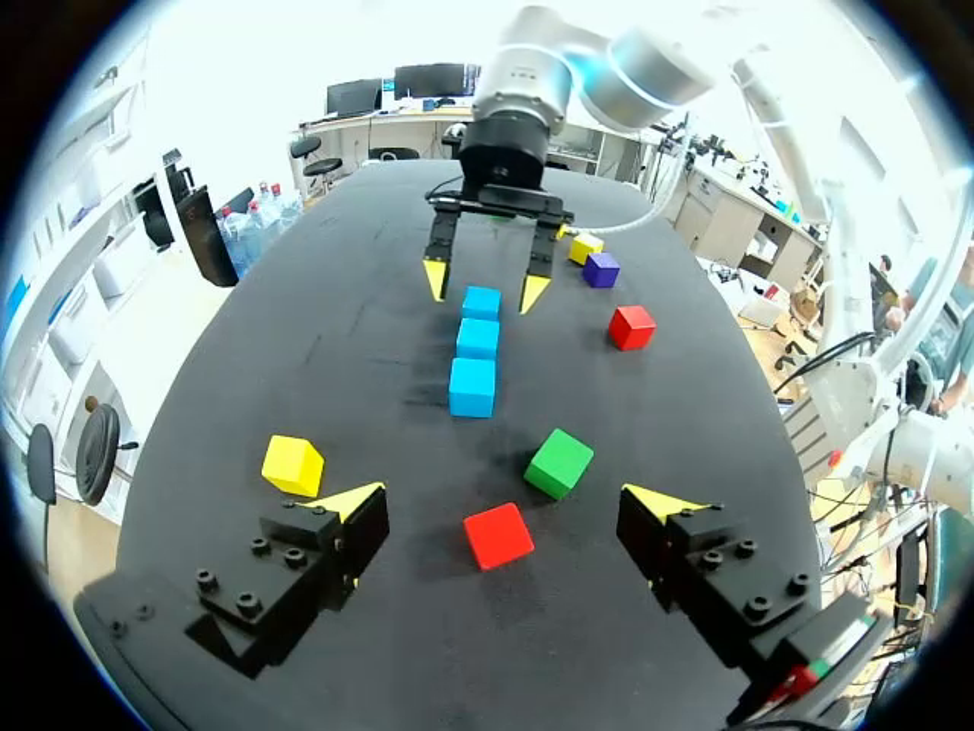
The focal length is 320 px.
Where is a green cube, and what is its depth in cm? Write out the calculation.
Pixel: (559, 462)
Opposite edges: (536, 452), (581, 479)
Size in pixels = sqrt((581 - 536)^2 + (479 - 452)^2) = 52 px
Physical size: about 3.2 cm
Distance = focal length * physical size / size in pixels = 320 * 3.2 / 52 = 19.7 cm
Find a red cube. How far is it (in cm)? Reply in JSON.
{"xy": [498, 533], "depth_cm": 15.5}
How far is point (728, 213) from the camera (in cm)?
138.8
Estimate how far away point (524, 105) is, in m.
0.217
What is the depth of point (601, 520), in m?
0.190
